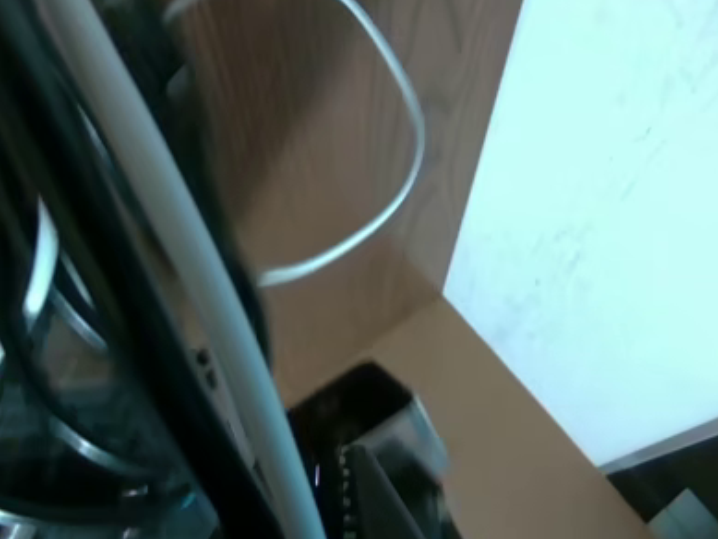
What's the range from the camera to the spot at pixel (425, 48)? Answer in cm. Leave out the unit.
46.5
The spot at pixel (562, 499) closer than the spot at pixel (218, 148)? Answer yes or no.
no
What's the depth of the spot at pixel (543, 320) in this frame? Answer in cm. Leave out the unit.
80.1
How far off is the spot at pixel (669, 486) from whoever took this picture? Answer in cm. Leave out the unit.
88.6
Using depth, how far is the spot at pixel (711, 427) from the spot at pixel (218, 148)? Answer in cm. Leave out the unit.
56.7
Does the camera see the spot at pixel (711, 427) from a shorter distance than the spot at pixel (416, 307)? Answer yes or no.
yes
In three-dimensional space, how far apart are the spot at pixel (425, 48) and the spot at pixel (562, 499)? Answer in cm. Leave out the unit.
71.6
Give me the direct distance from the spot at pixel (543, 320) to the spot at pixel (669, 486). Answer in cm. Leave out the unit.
33.0
